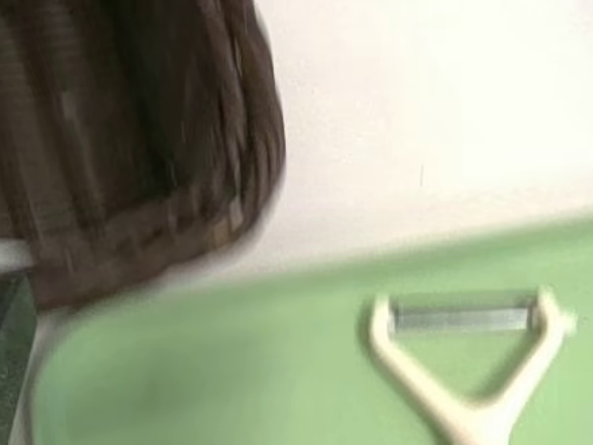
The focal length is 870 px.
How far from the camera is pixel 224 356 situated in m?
0.302

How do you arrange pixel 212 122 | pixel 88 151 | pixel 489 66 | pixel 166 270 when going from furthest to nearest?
1. pixel 489 66
2. pixel 88 151
3. pixel 212 122
4. pixel 166 270

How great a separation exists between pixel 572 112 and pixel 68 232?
20.4cm

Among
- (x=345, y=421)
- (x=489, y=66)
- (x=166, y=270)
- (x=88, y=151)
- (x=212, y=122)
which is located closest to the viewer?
(x=166, y=270)

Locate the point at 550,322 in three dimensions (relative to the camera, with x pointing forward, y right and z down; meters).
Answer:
(0.306, 0.089, 0.036)

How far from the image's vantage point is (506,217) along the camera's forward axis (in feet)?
1.101

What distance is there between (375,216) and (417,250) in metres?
0.022

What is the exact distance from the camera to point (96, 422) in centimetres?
28.9

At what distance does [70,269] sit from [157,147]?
0.395 ft

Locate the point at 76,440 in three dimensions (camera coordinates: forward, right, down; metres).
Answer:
(0.286, -0.075, 0.074)

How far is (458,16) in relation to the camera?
0.377 metres

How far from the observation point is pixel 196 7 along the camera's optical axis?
0.811 feet

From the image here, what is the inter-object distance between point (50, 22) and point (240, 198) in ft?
0.574

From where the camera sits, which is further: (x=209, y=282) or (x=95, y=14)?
(x=95, y=14)

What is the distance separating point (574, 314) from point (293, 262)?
0.103m

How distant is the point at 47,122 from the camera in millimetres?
337

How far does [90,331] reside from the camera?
0.973ft

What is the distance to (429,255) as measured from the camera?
32.1 cm

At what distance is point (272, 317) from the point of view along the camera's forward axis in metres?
0.309

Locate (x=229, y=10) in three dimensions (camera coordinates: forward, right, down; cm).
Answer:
(24.3, -1.8, -5.7)

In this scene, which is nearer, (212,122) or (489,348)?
(212,122)

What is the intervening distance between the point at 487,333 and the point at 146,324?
12.0 centimetres
